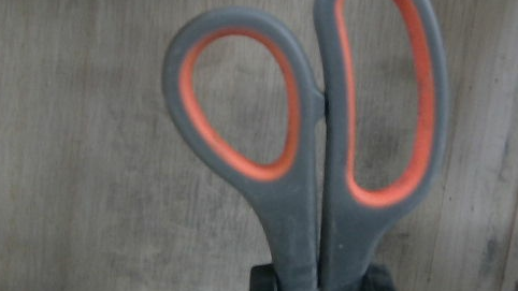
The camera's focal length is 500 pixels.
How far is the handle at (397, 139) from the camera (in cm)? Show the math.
Real size ≈ 3.5 cm
Edge pixels: (328, 141), (444, 138)
Apparent size = √((444 − 328)² + (141 − 138)²) = 116 px
Distance from the camera = focal length × real size ÷ apparent size = 500 × 3.5 ÷ 116 = 15.1 cm
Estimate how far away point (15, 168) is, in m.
0.195
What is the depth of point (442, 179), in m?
0.220
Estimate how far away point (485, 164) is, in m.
0.196
